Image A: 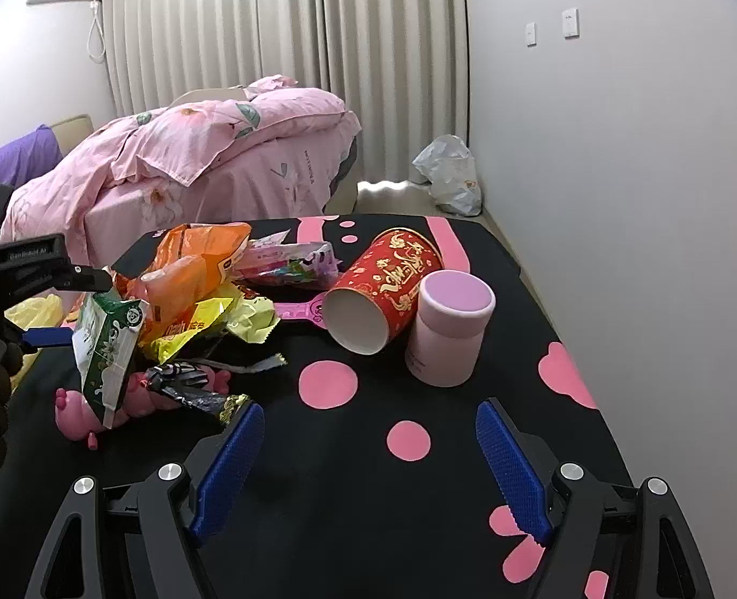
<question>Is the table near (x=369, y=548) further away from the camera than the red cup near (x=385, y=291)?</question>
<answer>Nope.</answer>
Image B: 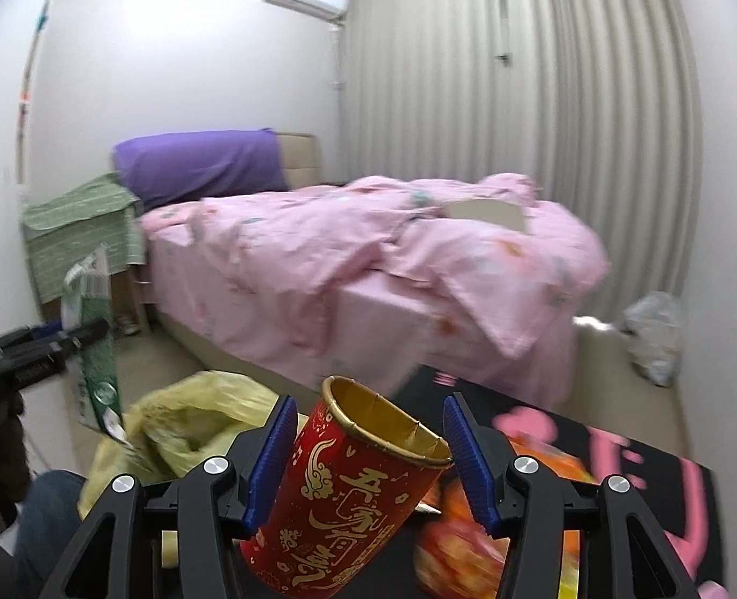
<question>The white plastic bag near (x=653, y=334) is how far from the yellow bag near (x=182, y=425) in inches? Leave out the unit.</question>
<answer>72.9</answer>
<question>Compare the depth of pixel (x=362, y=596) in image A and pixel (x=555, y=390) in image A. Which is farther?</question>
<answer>pixel (x=555, y=390) in image A</answer>
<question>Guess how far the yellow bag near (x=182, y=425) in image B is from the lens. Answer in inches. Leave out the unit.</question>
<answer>14.3</answer>
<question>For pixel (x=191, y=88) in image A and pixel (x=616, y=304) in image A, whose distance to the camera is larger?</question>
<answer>pixel (x=191, y=88) in image A</answer>
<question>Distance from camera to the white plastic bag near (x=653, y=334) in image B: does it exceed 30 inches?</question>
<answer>Yep.</answer>
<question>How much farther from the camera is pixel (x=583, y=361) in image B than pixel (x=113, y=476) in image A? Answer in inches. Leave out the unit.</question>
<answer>50.0</answer>
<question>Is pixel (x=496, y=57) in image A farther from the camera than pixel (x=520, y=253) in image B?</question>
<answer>Yep.</answer>
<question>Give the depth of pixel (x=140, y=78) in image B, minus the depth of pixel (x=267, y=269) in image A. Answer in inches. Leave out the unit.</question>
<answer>40.1</answer>
